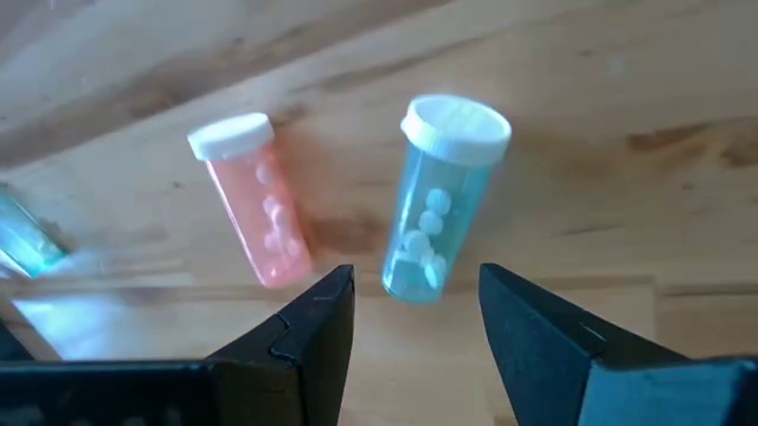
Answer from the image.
> Does the left half of the photo contain more or less of the pink bottle near x=252, y=198 than the right half? Return JSON.
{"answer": "more"}
> In the camera image, the pink bottle near x=252, y=198 is present on which side of the blue-green bottle near x=437, y=202: right or left? Return JSON.
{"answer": "left"}
